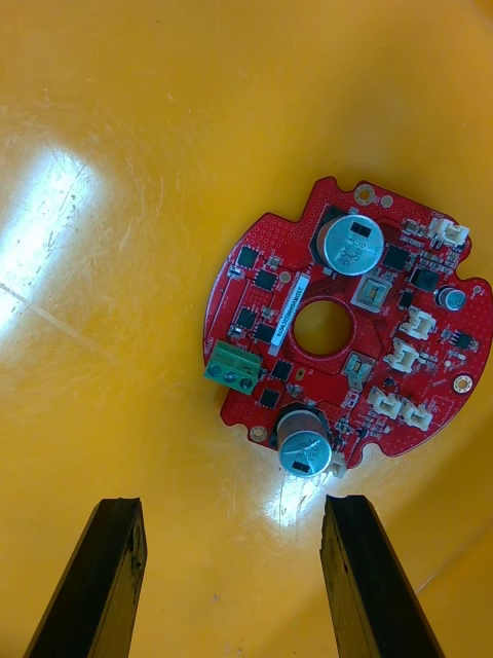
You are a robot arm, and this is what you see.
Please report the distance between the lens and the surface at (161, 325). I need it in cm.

13.1 cm or so.

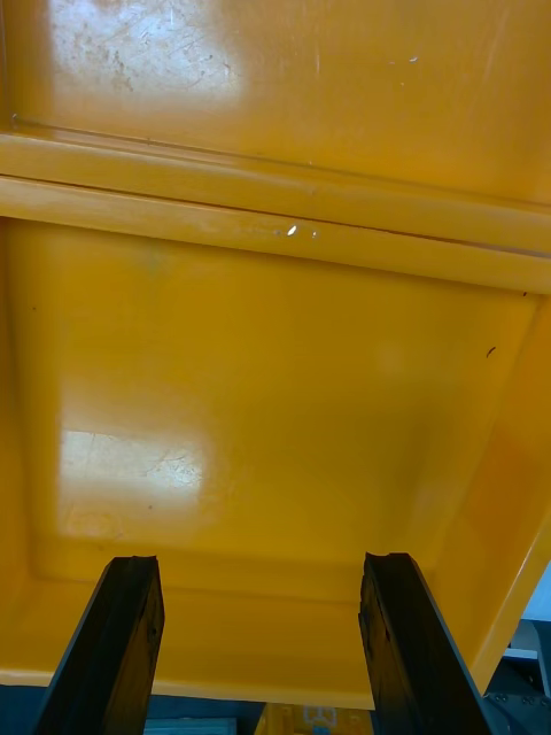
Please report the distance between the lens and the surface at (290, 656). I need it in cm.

31.5 cm or so.

